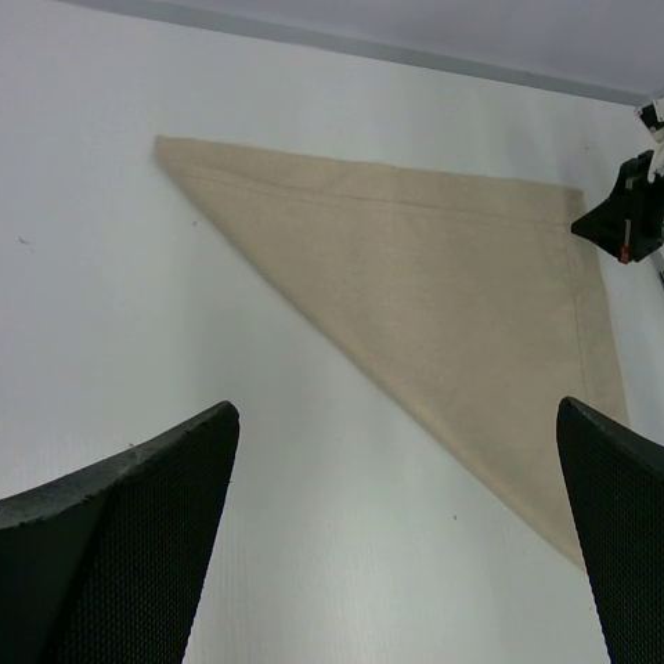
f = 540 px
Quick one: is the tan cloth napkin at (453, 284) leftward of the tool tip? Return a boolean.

False

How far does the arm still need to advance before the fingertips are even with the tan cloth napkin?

32.3cm.

